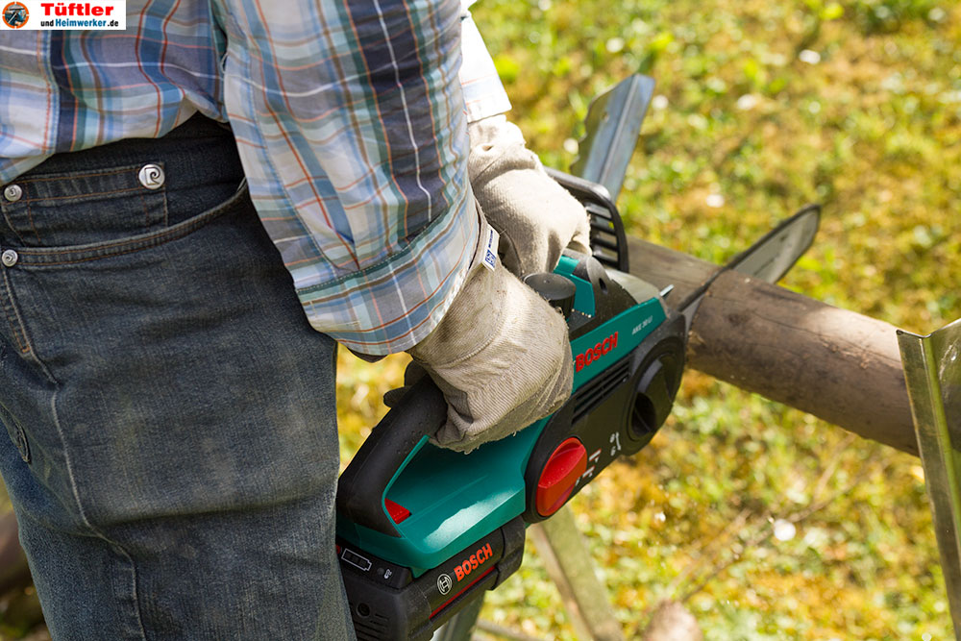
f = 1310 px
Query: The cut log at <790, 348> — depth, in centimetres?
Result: About 111.8 cm.
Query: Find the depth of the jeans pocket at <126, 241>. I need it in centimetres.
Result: Maybe 71.4 cm.
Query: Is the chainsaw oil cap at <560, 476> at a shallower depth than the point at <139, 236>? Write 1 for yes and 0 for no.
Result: 0
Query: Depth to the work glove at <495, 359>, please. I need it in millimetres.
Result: Maybe 818 mm.
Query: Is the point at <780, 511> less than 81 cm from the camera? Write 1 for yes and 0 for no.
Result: 0
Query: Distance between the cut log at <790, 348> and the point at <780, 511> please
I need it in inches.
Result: Approximately 14.8 in.
